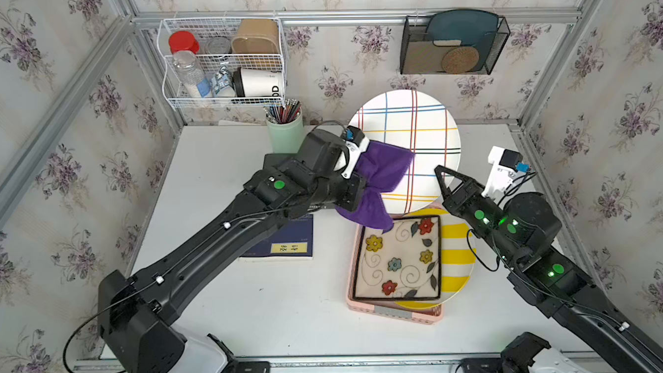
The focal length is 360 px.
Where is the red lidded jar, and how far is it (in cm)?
(179, 41), 93.7 cm
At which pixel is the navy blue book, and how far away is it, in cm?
(292, 239), 95.2 cm
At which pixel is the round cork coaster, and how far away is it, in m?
(458, 59), 0.988 m
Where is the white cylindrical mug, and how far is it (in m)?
(248, 82), 0.960 m
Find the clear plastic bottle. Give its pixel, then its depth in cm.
(188, 76), 93.5 cm
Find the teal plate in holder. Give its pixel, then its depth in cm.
(472, 27), 93.9 cm
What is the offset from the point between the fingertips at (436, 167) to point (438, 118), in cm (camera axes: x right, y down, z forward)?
0.8, -9.4, 1.3
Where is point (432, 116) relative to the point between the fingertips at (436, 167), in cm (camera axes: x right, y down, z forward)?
-0.4, -10.0, 1.7
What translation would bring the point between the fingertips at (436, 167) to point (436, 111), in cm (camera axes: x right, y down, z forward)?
0.4, -10.8, 1.3
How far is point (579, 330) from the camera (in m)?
0.49
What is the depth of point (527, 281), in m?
0.52
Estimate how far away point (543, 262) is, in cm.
54.0
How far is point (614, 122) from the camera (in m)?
0.89
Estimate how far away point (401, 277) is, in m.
0.84
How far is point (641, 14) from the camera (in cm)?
80.7
